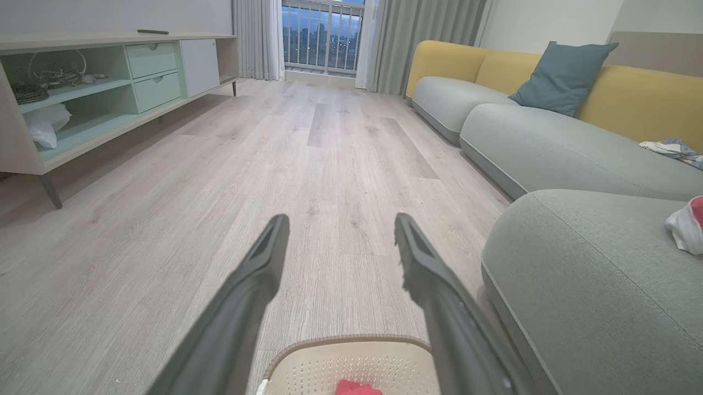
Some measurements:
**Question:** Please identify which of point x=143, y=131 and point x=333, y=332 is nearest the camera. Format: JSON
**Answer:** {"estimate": "point x=333, y=332"}

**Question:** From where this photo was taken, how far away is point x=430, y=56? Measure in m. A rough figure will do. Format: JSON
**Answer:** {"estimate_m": 2.60}

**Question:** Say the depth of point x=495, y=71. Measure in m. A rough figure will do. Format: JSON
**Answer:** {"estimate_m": 2.30}

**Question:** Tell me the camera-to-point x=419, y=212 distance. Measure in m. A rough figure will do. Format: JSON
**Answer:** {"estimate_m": 1.09}

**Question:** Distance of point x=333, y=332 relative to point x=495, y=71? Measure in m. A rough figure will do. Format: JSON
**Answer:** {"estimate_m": 2.52}

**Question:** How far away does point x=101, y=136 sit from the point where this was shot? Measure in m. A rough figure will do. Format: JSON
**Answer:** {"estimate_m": 0.96}

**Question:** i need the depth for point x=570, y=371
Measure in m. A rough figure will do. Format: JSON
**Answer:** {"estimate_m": 0.41}

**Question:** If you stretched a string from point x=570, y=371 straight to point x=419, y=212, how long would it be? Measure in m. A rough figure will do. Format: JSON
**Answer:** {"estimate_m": 0.71}

